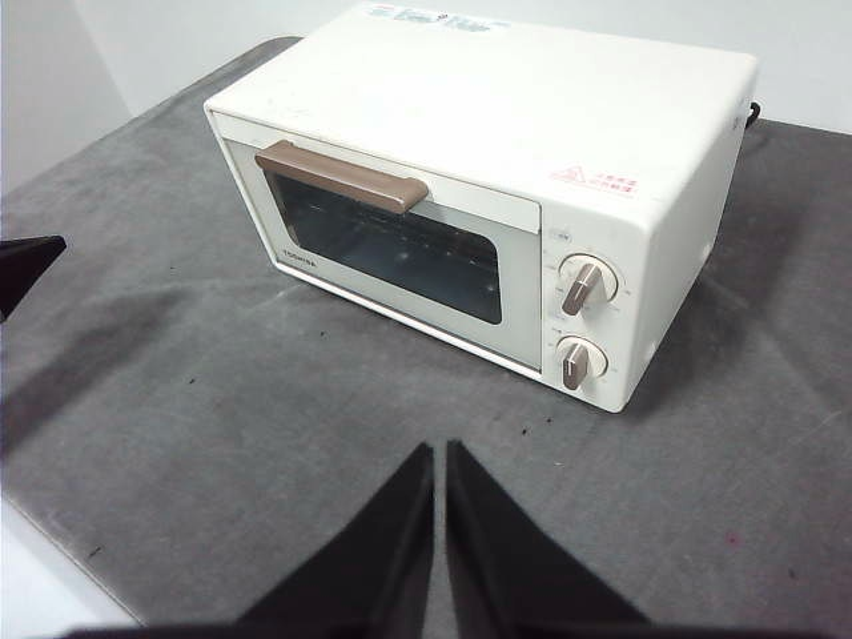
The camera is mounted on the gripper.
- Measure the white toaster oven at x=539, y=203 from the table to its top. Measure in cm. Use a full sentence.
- In this pose, the height of the white toaster oven at x=539, y=203 is 20 centimetres.
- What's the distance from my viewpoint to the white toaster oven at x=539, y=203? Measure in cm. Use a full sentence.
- Relative to the camera, the white toaster oven at x=539, y=203 sits at a depth of 34 centimetres.
